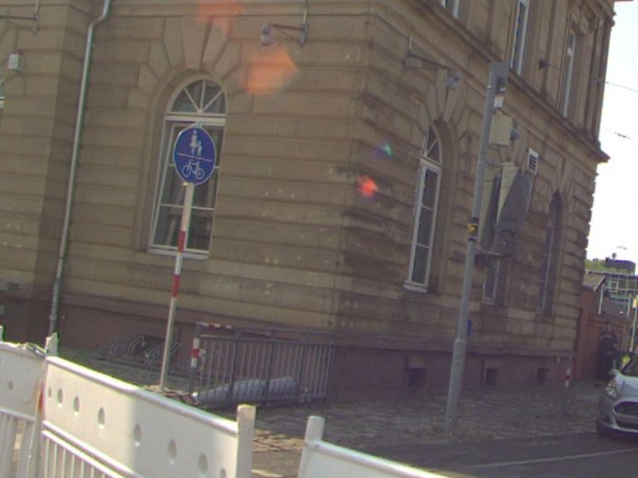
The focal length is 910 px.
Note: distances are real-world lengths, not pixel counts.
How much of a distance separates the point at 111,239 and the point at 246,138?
287 centimetres

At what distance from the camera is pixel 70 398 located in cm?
426

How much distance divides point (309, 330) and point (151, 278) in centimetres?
368

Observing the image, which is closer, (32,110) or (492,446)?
(492,446)

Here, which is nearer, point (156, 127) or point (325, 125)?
point (325, 125)

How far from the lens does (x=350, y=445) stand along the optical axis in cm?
940

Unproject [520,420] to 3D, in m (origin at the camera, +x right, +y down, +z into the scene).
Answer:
(2.99, 2.58, 13.01)

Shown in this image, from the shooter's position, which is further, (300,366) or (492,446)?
(300,366)

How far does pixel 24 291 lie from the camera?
1501 cm

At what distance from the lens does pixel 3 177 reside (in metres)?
15.7

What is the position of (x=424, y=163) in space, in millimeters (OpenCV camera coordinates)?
(1799, -1217, 15281)

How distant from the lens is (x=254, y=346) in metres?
11.0

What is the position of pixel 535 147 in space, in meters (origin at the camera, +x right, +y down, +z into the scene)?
(4.59, -1.89, 18.91)

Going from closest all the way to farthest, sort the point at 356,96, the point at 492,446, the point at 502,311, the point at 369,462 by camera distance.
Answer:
the point at 369,462 < the point at 492,446 < the point at 356,96 < the point at 502,311

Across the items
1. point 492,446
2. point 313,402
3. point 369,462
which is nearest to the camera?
point 369,462

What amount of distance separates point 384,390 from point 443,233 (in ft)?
10.6

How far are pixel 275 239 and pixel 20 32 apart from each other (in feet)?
18.6

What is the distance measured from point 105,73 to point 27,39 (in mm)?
1356

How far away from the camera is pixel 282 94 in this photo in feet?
44.7

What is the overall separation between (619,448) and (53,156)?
384 inches

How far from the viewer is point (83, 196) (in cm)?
1544

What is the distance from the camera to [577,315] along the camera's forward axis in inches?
897

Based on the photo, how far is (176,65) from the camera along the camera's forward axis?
1485cm
